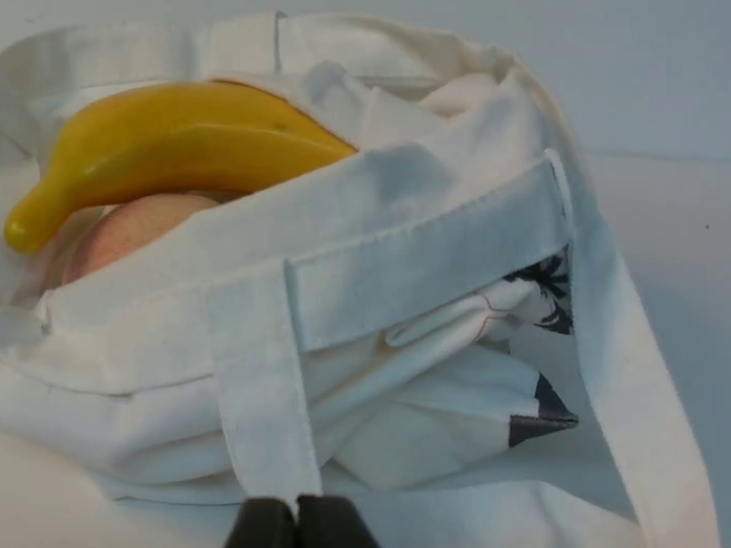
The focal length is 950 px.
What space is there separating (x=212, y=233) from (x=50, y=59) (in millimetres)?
138

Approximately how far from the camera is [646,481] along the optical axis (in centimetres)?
28.3

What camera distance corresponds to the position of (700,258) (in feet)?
1.688

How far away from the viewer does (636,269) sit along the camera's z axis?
1.636 ft

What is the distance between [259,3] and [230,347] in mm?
327

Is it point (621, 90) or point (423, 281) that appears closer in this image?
point (423, 281)

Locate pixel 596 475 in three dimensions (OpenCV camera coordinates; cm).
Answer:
(8.6, 7.6, 36.7)

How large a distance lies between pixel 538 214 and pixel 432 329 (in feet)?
0.145

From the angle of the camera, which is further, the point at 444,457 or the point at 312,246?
the point at 444,457

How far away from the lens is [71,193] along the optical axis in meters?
0.314

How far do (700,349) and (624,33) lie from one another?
0.689 ft

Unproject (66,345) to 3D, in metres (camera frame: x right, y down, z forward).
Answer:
(-0.093, 0.022, 0.288)

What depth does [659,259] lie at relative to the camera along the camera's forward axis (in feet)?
1.672

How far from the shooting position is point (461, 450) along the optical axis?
12.59 inches

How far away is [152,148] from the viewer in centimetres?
31.7

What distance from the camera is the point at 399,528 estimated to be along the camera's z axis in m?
0.323

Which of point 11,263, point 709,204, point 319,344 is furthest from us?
point 709,204

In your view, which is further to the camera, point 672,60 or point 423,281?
point 672,60

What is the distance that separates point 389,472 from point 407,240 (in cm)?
9.5

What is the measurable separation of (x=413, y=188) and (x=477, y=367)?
69 millimetres

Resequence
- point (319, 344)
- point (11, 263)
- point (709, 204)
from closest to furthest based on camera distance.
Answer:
point (319, 344)
point (11, 263)
point (709, 204)

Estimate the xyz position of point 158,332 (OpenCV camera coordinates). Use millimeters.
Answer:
(-59, 17, 268)

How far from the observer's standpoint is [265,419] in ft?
0.864
